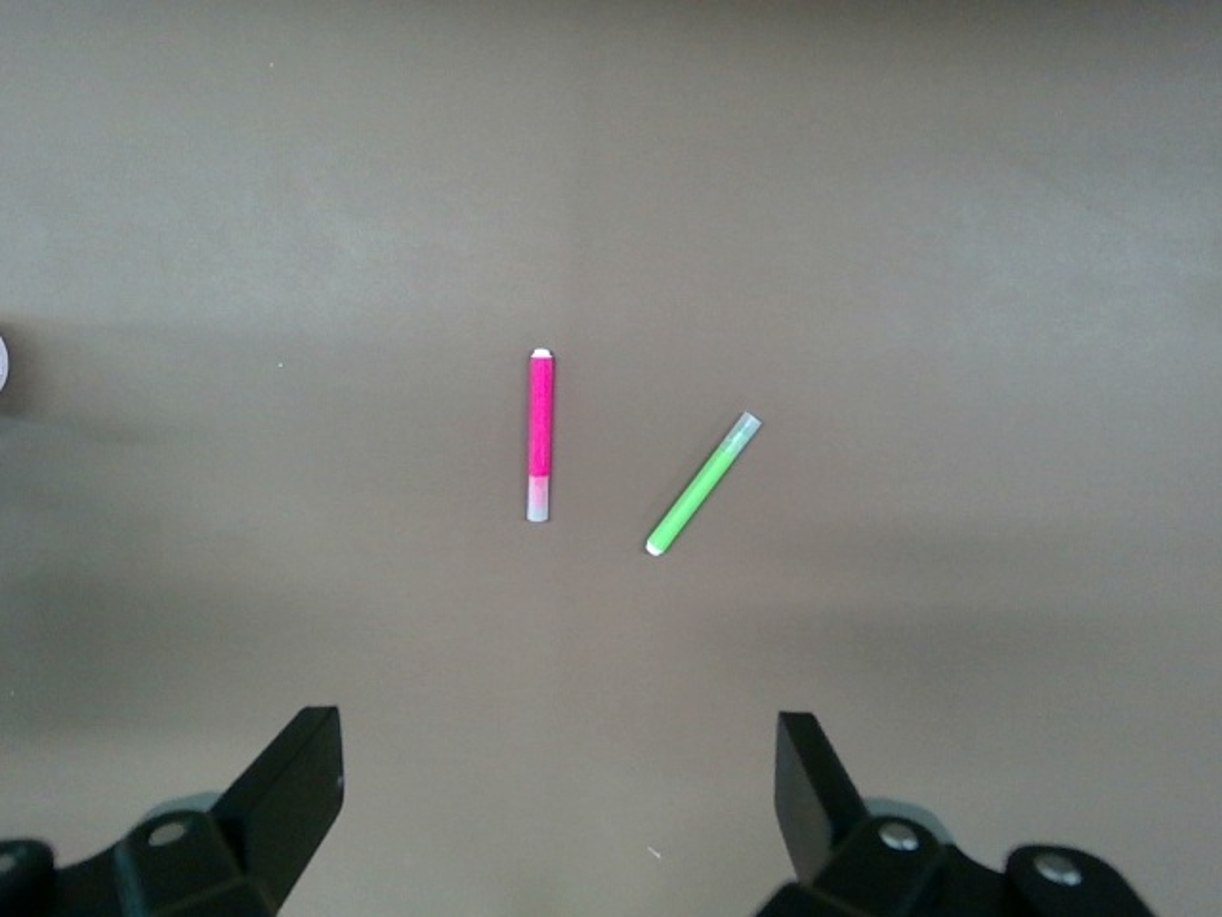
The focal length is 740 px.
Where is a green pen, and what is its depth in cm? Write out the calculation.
Location: (722, 457)
Edges: (650, 553), (754, 416)
Apparent size = sqrt((754 - 650)^2 + (553 - 416)^2) = 172 px
True size ≈ 13.4 cm
Depth = focal length * true size / apparent size = 740 * 13.4 / 172 = 57.7 cm
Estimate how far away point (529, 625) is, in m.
0.606
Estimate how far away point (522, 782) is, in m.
0.628
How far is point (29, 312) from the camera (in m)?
0.573
